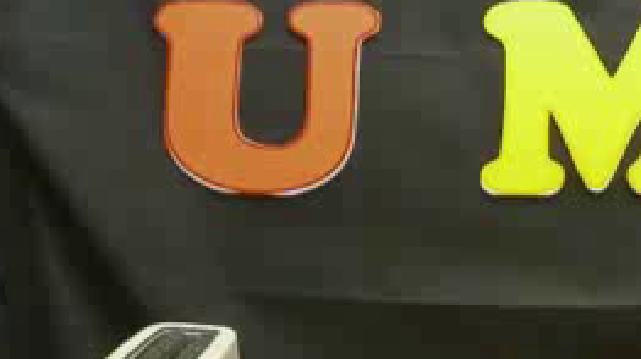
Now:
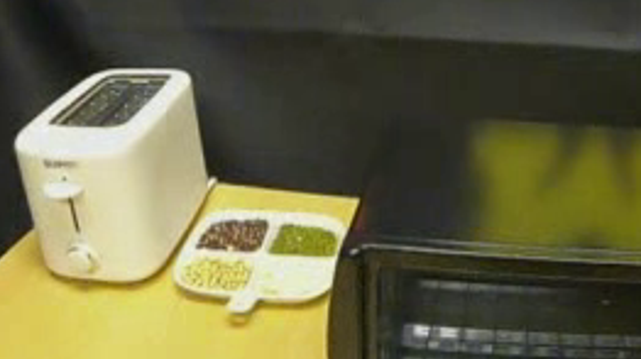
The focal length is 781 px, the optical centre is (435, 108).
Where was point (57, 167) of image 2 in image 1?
out of view
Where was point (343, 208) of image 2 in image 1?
out of view
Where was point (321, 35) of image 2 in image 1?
[343, 297]
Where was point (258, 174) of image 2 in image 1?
out of view
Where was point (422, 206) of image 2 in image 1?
out of view
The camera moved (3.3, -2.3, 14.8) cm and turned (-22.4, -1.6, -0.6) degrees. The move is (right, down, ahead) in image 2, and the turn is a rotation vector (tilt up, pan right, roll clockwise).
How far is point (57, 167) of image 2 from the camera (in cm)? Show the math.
Match in image 1: out of view, so can't triangulate
Depth by eye ≈ 56.2 cm
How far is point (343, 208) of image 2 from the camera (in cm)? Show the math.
Match in image 1: out of view, so can't triangulate
Depth by eye ≈ 78.4 cm
